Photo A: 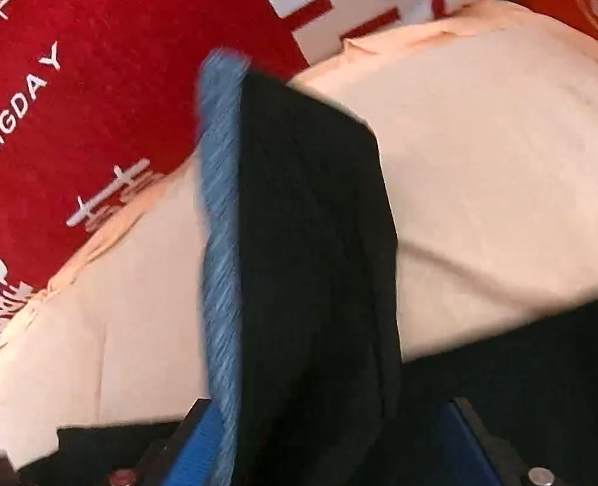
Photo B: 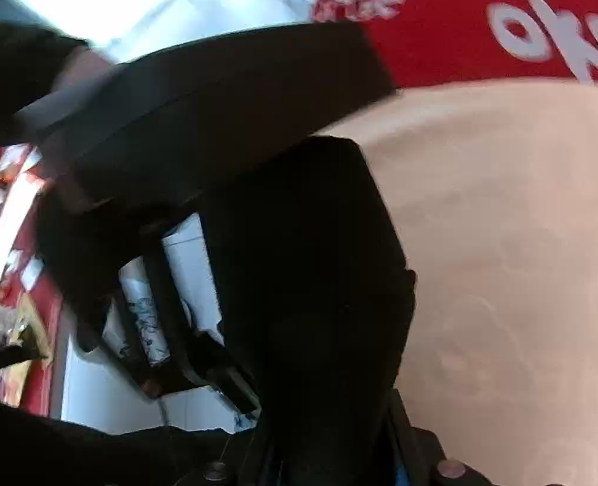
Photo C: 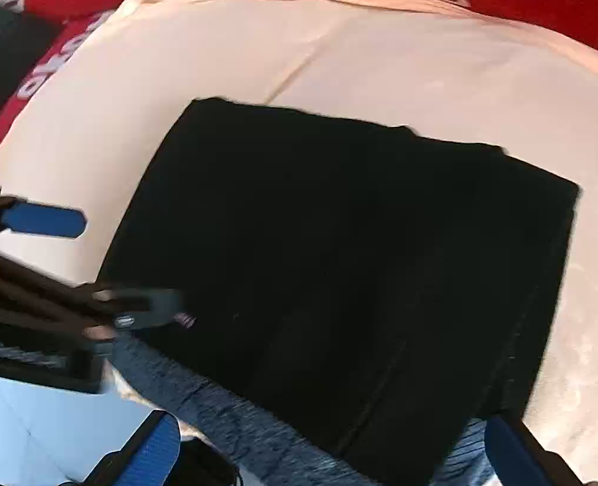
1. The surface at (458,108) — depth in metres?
around 0.272 m
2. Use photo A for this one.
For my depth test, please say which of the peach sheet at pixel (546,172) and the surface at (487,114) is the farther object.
the surface at (487,114)
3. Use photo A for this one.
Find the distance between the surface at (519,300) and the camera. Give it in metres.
around 0.170 m
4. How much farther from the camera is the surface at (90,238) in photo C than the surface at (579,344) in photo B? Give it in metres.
0.143 m
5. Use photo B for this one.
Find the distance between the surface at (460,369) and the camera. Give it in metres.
around 0.211 m
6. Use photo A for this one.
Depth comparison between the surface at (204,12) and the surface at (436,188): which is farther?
the surface at (204,12)
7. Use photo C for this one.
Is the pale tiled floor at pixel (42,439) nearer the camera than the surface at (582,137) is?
no
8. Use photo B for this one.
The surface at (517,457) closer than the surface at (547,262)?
yes
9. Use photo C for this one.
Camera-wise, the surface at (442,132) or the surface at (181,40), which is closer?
the surface at (442,132)
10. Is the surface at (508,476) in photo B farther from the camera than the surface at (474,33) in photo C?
no
